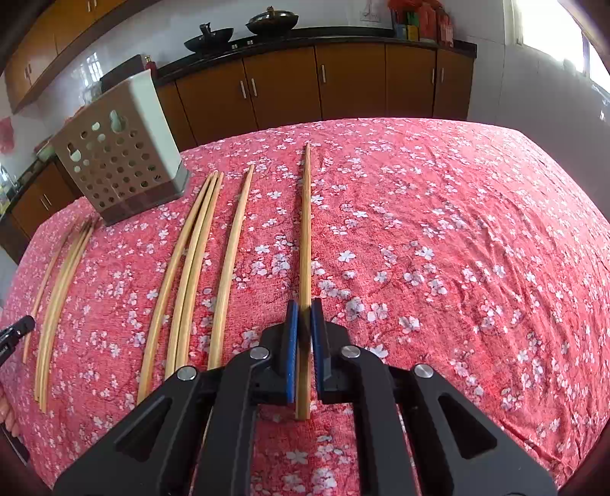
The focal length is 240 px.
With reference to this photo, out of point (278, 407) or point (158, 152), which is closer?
point (278, 407)

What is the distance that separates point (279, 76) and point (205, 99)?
16.34 inches

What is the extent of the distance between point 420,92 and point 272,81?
934mm

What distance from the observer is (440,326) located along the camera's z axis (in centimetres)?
11.4

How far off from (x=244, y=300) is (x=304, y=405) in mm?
72

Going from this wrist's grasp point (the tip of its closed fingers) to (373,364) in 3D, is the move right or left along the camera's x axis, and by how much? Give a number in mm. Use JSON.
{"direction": "right", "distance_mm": 22}

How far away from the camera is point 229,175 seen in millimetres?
239

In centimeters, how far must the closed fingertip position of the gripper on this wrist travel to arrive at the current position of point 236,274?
5.6

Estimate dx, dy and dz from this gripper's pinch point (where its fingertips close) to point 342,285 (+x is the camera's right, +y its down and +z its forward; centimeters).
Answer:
(2.2, -1.4, 1.1)

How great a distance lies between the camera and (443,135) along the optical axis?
0.891 ft

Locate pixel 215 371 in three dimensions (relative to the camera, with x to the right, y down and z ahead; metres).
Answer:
(-0.032, 0.045, 0.073)

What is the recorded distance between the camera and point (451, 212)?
16.9 centimetres

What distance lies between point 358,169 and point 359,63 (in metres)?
1.247

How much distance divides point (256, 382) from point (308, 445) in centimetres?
5.5

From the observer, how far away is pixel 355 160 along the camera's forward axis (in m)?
0.232

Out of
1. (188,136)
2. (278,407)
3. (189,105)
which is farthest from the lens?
(188,136)

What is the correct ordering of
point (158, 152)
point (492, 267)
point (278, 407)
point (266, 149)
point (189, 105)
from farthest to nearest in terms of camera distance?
point (189, 105) > point (266, 149) > point (158, 152) > point (492, 267) > point (278, 407)

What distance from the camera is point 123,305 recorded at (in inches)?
5.72

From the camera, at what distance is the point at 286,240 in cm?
16.9

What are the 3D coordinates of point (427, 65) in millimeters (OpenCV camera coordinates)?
(764, -1138, 978)

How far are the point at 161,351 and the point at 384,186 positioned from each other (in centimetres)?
21.9

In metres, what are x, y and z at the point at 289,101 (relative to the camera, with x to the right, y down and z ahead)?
(-0.084, -0.810, 1.124)

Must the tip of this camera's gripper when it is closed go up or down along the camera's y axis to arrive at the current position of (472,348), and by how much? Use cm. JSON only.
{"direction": "down", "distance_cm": 2.1}

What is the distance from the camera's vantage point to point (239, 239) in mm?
175

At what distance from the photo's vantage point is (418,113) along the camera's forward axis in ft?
4.126

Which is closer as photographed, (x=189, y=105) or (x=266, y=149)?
(x=266, y=149)
